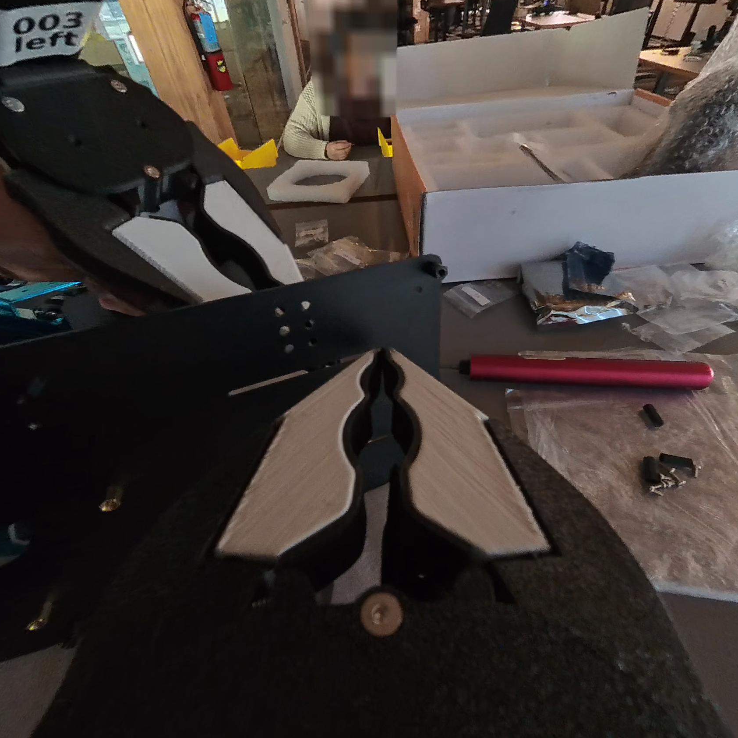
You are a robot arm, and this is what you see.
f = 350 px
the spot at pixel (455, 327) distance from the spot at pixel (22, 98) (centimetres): 27.1
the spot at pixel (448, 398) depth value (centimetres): 10.2
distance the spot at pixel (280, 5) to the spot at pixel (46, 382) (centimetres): 627.9
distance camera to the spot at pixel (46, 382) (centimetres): 11.9
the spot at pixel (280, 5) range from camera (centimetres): 456.9
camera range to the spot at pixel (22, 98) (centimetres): 14.6
